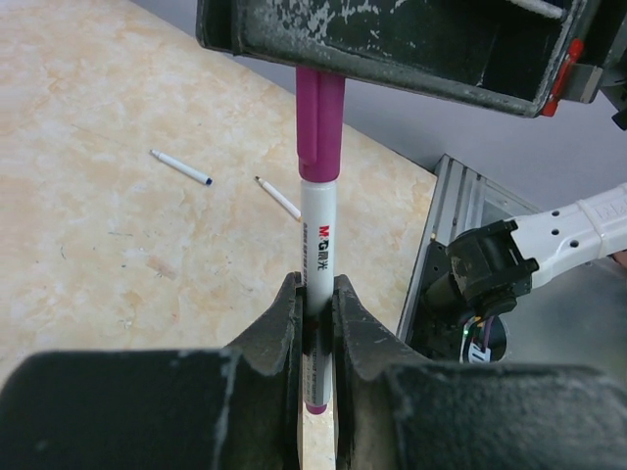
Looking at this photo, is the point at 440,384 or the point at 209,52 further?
the point at 209,52

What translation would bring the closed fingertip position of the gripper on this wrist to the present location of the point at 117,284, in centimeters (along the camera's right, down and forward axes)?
(-20.3, 3.0, 23.2)

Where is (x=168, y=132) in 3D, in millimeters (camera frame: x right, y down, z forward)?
(-201, -137, 507)

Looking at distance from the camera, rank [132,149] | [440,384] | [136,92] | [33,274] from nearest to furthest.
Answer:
[440,384] < [33,274] < [132,149] < [136,92]

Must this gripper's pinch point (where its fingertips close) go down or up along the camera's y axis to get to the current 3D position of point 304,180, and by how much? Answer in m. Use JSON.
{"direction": "up", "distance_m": 0.034}

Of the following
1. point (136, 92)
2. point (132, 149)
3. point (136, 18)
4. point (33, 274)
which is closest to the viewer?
point (33, 274)

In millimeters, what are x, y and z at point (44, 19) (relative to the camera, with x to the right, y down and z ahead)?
(-391, -309, 541)

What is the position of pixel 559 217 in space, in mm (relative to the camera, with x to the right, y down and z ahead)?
(238, -18, 375)

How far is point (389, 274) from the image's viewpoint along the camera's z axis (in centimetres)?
51.0

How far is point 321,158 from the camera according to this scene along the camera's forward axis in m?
0.093

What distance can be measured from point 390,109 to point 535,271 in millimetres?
400

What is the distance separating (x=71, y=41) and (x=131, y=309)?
1.369 ft

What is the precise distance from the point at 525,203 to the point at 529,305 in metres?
0.223

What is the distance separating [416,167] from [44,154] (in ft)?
1.733

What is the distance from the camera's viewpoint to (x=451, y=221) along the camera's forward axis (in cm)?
60.6

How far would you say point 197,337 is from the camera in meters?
0.382

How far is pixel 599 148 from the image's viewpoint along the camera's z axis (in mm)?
598

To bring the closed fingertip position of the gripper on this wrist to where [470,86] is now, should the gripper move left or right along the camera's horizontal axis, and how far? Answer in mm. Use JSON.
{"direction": "right", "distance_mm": 35}

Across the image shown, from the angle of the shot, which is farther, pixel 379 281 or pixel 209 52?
pixel 209 52

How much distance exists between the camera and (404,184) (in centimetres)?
61.8

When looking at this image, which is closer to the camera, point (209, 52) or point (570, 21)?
point (570, 21)

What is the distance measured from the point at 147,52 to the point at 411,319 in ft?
1.793

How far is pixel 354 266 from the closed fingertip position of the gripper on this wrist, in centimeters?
35.0

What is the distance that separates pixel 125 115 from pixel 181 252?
0.711 ft

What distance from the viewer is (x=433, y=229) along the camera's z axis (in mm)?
584

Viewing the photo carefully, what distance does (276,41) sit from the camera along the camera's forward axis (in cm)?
6.6

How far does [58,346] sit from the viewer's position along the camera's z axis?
0.336 meters
